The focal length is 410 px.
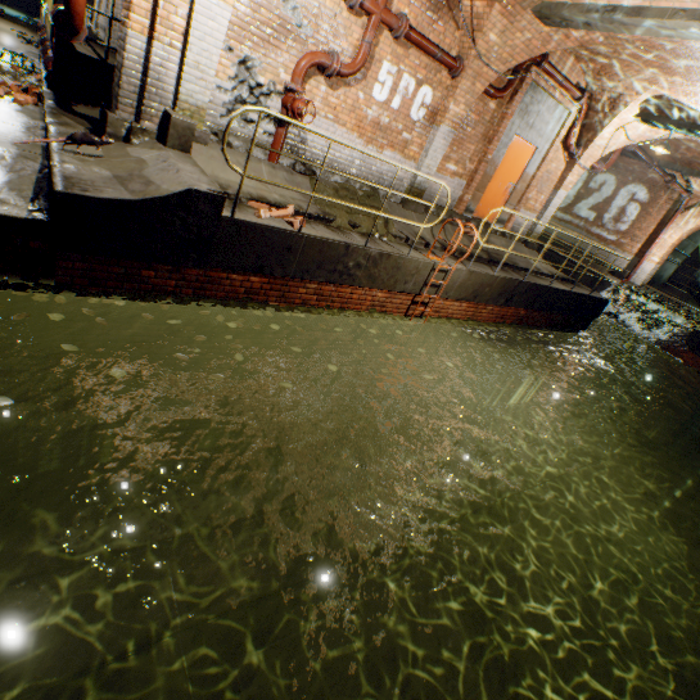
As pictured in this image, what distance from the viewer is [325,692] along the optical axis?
6.19 meters

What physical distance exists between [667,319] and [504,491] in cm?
1153

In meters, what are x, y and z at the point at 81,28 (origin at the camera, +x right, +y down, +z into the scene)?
(-3.37, -4.04, 4.93)

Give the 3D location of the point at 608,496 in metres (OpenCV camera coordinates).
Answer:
(8.39, 4.71, 13.67)

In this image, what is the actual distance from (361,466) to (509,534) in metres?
4.18

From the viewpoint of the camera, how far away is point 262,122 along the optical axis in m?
6.69

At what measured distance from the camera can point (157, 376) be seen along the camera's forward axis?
601cm

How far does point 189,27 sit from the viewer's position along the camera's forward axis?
537 centimetres

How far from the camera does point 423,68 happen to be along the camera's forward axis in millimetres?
7546

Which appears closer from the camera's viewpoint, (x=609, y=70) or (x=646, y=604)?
(x=609, y=70)

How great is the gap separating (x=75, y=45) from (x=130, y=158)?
4.75 m

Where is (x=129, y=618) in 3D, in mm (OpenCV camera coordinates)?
(-2967, 3584, 5709)

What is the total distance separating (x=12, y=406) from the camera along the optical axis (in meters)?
5.37

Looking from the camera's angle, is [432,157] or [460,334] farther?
[460,334]

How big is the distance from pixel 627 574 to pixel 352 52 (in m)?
13.3

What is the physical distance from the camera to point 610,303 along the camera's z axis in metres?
17.1

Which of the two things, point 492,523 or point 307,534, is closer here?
point 307,534

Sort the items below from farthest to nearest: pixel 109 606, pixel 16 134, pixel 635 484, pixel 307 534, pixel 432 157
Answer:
pixel 635 484 > pixel 432 157 > pixel 307 534 > pixel 109 606 > pixel 16 134

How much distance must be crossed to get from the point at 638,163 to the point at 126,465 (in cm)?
2132

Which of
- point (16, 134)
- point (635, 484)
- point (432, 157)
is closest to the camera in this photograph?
point (16, 134)

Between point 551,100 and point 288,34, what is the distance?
687 cm

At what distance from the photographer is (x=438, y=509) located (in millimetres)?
9722

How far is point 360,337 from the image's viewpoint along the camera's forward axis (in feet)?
25.7
